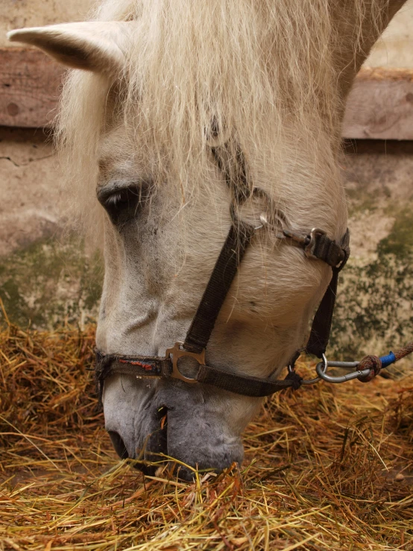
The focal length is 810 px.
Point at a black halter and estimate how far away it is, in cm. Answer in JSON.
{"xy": [219, 294], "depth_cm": 96.0}
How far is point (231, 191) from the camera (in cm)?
94.6
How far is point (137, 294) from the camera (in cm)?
102.7
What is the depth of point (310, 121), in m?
0.974
